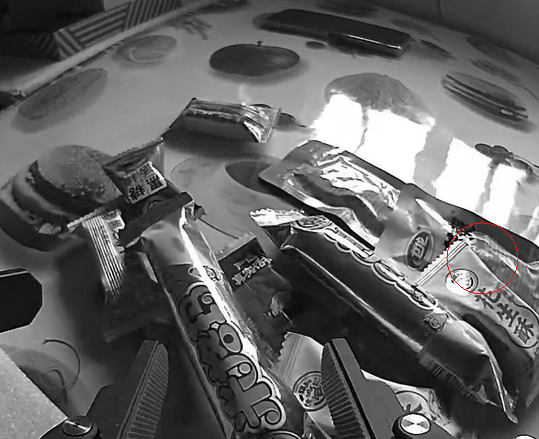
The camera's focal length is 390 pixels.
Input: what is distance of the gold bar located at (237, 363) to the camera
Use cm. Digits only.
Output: 11.4
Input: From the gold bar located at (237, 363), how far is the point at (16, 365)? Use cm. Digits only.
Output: 10.1
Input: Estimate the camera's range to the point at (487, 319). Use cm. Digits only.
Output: 13.7
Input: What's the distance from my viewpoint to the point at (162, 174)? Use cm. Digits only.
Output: 19.2
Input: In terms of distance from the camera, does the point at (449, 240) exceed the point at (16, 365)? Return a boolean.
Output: True
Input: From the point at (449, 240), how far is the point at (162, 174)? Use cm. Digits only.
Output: 14.6
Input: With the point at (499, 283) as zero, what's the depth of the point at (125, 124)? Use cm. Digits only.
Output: 11.7
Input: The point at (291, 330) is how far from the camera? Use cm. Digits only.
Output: 14.6
